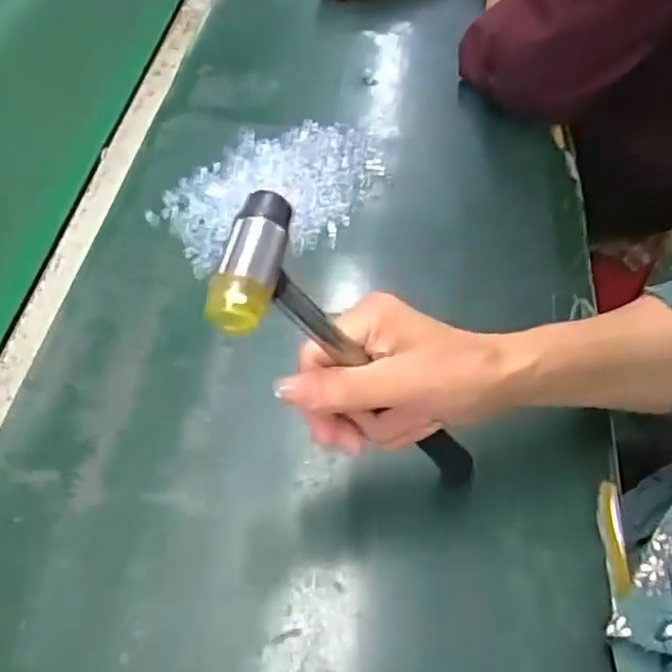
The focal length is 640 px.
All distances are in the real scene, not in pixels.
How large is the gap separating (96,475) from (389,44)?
55.0 cm

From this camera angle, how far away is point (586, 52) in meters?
0.563

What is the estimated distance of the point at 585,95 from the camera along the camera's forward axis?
23.50 inches

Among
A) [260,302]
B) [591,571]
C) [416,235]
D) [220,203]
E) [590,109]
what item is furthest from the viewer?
[416,235]

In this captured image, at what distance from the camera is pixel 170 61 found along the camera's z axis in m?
0.694

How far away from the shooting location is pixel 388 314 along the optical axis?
1.045 feet

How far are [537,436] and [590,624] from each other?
5.09 inches

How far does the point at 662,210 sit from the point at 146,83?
60.8 centimetres

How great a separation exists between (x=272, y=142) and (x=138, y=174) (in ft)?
0.419

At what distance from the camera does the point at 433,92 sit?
671 mm

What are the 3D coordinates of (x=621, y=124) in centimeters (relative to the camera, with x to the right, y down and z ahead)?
(28.5, -21.2, 64.4)

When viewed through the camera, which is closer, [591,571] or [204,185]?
[591,571]

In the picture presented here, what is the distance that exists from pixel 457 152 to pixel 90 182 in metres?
0.353

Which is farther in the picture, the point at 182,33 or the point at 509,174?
the point at 182,33

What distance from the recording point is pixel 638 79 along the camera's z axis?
0.593 meters

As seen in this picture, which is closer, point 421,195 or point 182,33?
point 421,195

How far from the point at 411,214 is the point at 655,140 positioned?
265 millimetres

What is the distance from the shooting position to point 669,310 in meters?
0.385

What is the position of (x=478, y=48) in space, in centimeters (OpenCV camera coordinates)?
(13.4, -27.2, 60.5)

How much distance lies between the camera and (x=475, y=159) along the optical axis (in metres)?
0.639

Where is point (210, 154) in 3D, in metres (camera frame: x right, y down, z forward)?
(-0.117, -0.168, 0.589)

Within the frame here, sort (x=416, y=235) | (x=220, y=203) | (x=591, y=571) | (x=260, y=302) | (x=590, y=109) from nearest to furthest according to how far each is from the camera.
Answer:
(x=260, y=302)
(x=591, y=571)
(x=220, y=203)
(x=590, y=109)
(x=416, y=235)

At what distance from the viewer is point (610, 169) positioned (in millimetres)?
700
